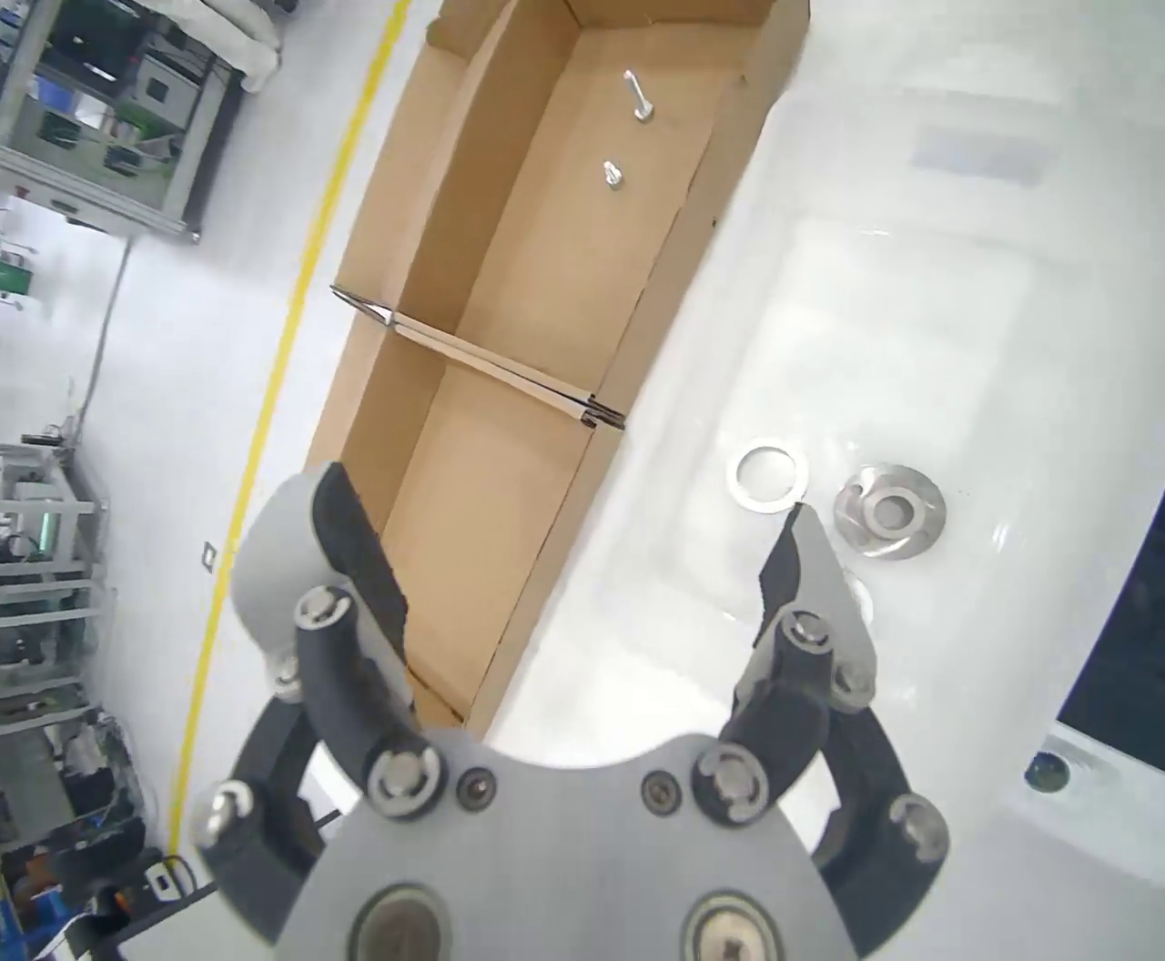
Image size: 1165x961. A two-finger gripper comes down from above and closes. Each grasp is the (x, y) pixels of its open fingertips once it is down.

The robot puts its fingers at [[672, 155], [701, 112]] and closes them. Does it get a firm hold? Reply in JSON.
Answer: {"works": false, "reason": "misses"}

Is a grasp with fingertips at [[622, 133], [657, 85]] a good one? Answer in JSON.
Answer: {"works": true}

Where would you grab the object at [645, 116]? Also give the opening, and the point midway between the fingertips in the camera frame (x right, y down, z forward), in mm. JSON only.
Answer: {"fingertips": [[628, 130], [657, 90]], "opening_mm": 37, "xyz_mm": [60, -300, 333]}

